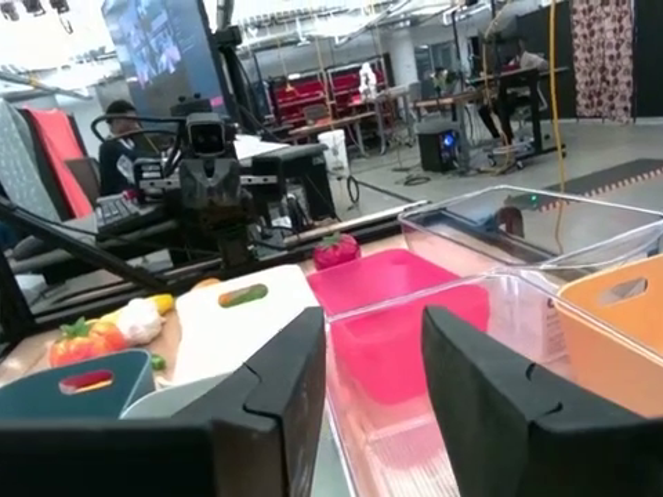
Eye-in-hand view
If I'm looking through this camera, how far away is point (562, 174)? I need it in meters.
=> About 3.44m.
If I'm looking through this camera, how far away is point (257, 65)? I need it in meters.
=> About 4.52m.
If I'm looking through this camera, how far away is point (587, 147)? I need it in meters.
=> About 4.13m.
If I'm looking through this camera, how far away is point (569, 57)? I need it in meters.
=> About 4.58m.
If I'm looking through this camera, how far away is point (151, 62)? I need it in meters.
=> About 1.31m.
